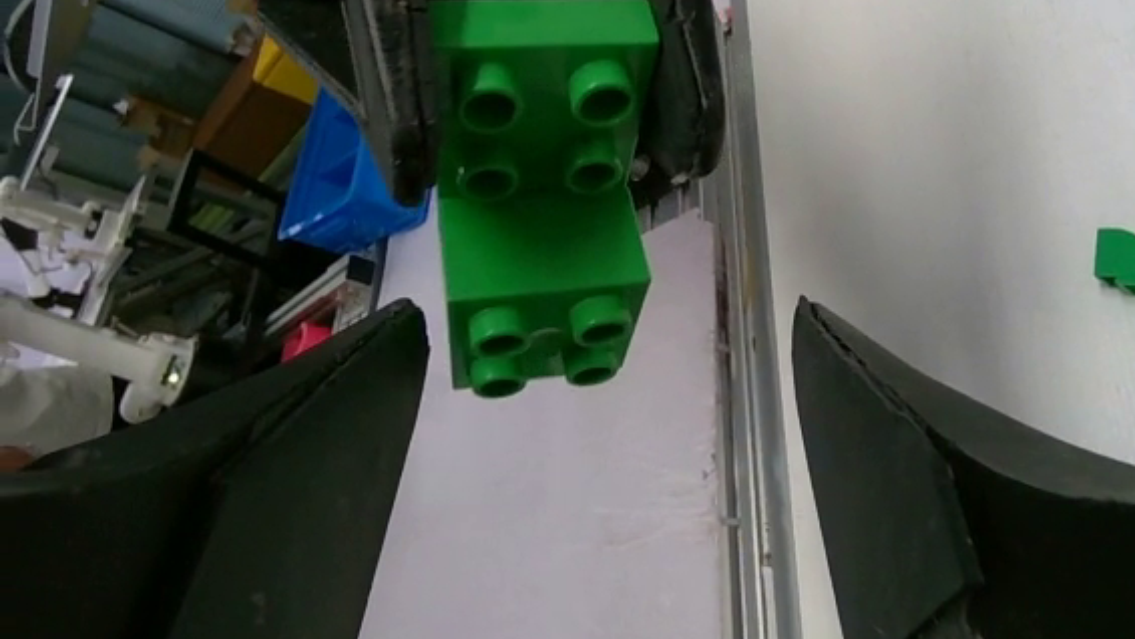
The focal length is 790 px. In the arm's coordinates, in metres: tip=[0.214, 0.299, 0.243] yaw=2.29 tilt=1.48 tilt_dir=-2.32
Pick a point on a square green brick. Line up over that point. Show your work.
Square green brick: at (547, 274)
Where the gripper would land: (1077, 502)
Error right in the picture: about 0.018 m, ignoring height (the point only appears left of the landing spot because of the viewpoint)
Error up in the picture: about -0.009 m, ignoring height (the point only appears above the landing spot because of the viewpoint)
Picture right, in the arm's axes = (cos(yaw), sin(yaw)) = (cos(2.29), sin(2.29)) = (-0.659, 0.752)
Picture up, in the arm's axes = (-sin(yaw), cos(yaw)) = (-0.752, -0.659)
Move = error right * picture right + error up * picture up = 0.018 * (-0.659, 0.752) + (-0.009) * (-0.752, -0.659) = (-0.005, 0.019) m
Target = tip + move = (0.214, 0.299) + (-0.005, 0.019) = (0.209, 0.318) m
Length of the move = sqrt((-0.005)^2 + 0.019^2) = 0.01965 m
Lined up already (within 0.02 m)? 0.01965 < 0.02, so yes
